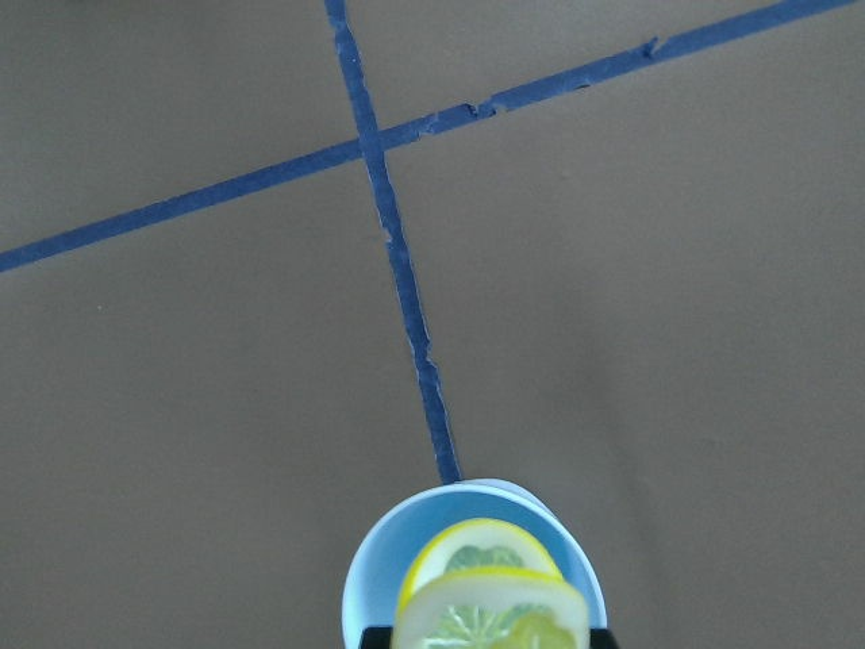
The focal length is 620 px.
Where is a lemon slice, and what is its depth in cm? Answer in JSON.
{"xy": [476, 541], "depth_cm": 15.3}
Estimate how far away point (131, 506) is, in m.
0.294
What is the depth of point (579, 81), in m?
0.276
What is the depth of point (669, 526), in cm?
25.3
